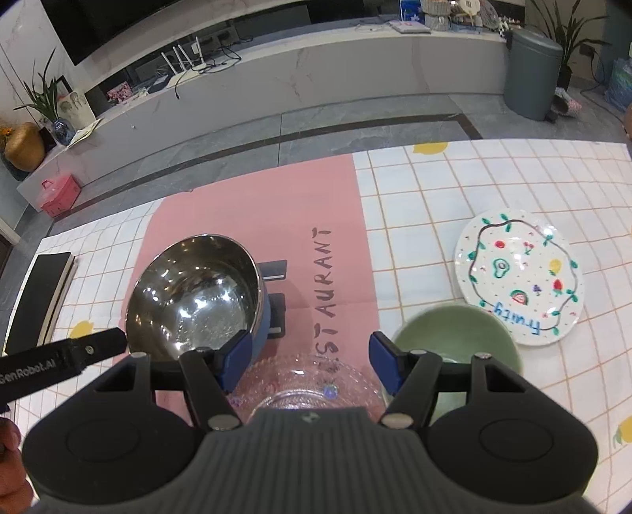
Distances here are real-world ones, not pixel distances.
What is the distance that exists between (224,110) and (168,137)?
33.5cm

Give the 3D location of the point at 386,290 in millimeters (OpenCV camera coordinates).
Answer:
(66, 22, 257)

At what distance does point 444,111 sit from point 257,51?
0.858 m

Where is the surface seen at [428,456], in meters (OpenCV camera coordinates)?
(0.022, 0.035, 0.044)

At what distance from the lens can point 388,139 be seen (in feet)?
3.259

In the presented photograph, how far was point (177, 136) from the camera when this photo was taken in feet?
4.136

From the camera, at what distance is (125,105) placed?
1.155 meters

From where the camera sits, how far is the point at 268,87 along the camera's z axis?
111.0 centimetres

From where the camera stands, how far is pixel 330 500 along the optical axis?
0.116 feet

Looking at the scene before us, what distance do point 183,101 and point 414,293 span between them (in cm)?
133.9

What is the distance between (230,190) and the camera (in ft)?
1.248

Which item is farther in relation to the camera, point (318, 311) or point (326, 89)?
point (326, 89)

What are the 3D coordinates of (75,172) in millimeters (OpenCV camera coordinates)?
(-1456, -577, 1318)

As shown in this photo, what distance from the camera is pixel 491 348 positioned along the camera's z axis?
0.566ft

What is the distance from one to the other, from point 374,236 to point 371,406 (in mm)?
161

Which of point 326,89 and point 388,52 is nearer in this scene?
point 388,52

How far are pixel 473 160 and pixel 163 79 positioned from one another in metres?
1.449

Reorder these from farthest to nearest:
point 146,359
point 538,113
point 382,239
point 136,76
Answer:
point 136,76
point 538,113
point 382,239
point 146,359

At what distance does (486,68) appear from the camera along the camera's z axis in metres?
0.957

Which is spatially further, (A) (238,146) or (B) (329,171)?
(A) (238,146)

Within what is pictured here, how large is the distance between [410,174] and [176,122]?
1.300 meters

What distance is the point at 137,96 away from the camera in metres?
1.169

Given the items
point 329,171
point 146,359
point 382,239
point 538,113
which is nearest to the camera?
point 146,359
